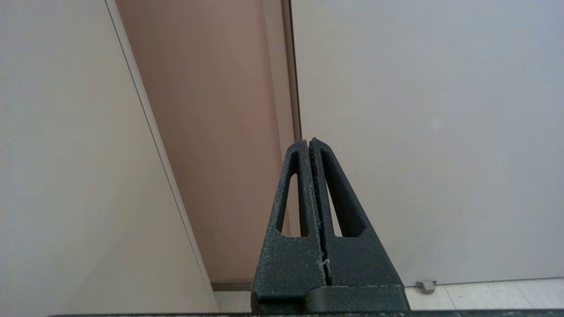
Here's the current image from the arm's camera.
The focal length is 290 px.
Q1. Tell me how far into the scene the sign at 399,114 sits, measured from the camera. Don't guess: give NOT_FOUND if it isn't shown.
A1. NOT_FOUND

Q2. Point 42,159 or point 388,199, farther from camera?
A2. Point 388,199

Q3. Checking: how far is point 560,85 from my camera right now?
A3. Around 52.9 cm

Q4. Hey, which is nearer the camera, point 112,245 or the pinkish wall? Don't guess: give NOT_FOUND if it isn't shown.
A4. Point 112,245

Q5. Give a pixel on a door, and its distance along the optical axis in centimetres. Don't guess: give NOT_FOUND if it isn't shown.
A5. 432,131, 59.0 cm

